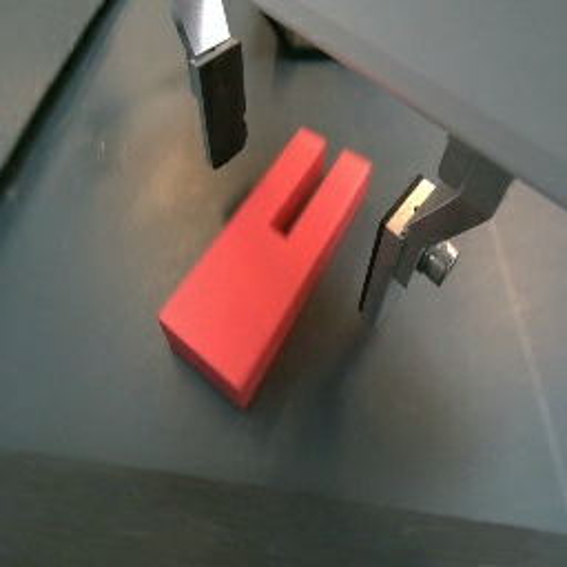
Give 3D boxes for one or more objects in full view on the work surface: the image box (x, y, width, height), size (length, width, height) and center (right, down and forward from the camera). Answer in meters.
red slotted block: [159, 128, 213, 280]; [0.101, 0.041, 0.016]; [-0.002, -0.010, 0.150] m

